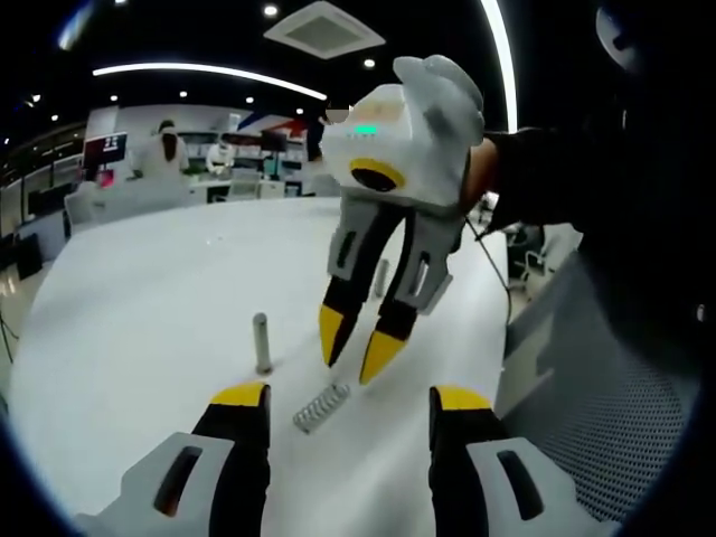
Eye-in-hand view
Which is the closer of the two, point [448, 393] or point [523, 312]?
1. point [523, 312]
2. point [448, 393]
2

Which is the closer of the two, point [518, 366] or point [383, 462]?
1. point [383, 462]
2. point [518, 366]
1

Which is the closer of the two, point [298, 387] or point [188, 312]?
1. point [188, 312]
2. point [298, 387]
2

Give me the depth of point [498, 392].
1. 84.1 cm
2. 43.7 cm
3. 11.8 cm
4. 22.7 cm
4

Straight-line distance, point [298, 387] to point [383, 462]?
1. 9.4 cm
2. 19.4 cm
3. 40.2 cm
1

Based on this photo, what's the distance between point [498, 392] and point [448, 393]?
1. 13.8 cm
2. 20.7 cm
2

